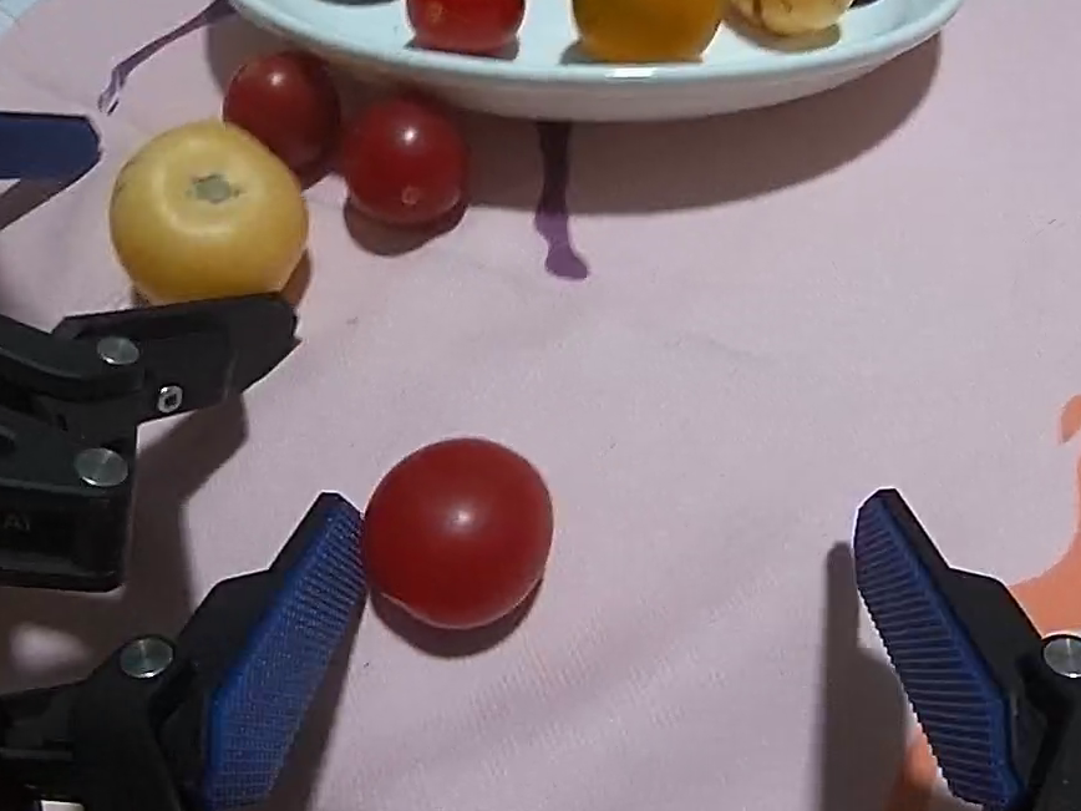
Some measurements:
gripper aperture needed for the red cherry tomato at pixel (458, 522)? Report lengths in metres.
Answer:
0.03
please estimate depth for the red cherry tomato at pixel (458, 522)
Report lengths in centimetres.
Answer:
11
